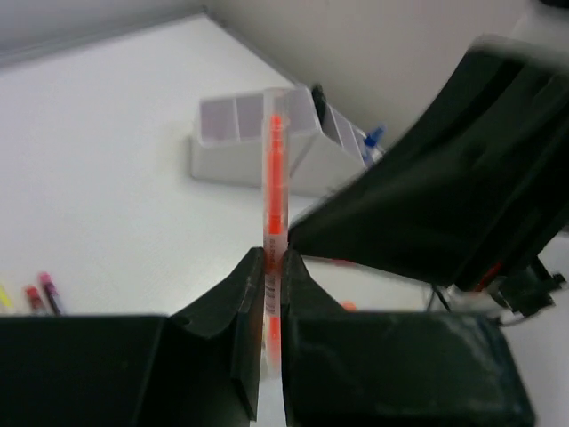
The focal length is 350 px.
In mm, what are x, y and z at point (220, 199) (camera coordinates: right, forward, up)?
(-95, 503, 26)

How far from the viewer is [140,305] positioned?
1.253ft

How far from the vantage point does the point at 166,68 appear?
61.4 centimetres

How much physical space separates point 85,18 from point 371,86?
0.56m

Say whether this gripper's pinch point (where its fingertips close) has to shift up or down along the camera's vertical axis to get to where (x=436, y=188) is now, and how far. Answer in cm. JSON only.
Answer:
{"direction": "up", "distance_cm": 2.8}

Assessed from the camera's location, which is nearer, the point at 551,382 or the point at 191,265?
the point at 191,265

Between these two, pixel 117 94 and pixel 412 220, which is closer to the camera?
pixel 412 220

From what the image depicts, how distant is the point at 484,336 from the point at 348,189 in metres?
0.11

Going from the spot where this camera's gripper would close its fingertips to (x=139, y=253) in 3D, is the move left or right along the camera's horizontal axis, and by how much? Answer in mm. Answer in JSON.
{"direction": "left", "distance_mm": 171}

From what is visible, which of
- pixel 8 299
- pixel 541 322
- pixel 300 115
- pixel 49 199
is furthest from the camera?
pixel 541 322

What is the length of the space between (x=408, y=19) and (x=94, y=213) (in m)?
0.63

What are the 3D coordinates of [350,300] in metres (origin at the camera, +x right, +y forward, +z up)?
(0.091, 0.494, -0.117)

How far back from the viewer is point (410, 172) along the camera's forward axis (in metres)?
0.13

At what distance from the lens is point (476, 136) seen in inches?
5.02

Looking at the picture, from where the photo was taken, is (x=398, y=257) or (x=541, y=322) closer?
(x=398, y=257)

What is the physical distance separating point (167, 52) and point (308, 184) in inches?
14.66

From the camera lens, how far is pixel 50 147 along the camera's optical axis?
44.3cm

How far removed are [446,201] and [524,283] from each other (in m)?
0.38

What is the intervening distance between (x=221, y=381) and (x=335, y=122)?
502 millimetres

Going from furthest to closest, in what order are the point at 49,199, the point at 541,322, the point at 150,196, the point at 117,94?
1. the point at 541,322
2. the point at 117,94
3. the point at 150,196
4. the point at 49,199

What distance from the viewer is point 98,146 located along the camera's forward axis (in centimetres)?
47.2

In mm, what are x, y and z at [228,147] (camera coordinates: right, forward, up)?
(-77, 456, 93)

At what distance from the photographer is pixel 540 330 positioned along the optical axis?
2.005ft

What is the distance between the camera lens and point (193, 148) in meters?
0.49

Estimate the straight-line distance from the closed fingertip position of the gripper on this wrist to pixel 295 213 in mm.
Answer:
395

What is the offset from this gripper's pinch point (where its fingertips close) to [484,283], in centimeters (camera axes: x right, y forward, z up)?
(9.3, 0.2, -1.3)

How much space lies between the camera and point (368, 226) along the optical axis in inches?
5.55
